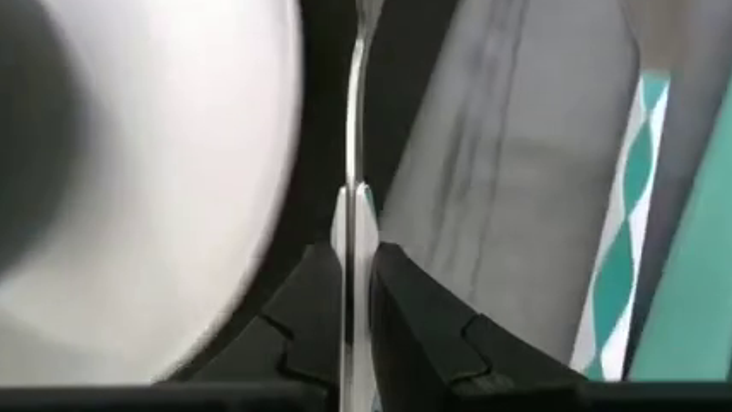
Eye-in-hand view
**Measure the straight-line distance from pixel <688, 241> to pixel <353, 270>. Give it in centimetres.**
9.2

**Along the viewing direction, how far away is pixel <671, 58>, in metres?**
0.143

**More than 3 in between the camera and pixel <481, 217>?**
Yes

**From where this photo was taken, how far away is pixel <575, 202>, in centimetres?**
15.7

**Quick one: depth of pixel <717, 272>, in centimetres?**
14.4

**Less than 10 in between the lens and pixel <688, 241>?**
Yes

